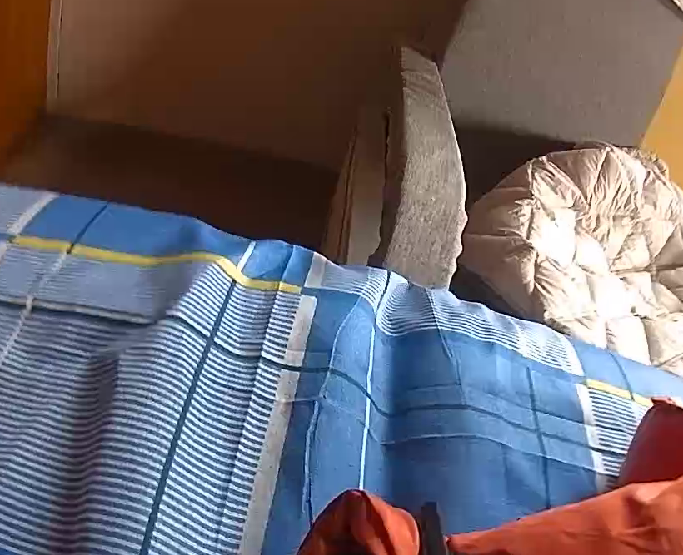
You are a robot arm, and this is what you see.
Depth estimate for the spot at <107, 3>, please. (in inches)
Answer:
41.1 inches
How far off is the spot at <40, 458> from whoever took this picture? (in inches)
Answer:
6.1 inches
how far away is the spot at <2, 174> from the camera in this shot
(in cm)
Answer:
104.5 centimeters
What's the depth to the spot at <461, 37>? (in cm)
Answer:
73.0 centimeters
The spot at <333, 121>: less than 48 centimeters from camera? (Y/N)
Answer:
N
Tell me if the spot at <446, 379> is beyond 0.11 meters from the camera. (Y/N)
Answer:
Y
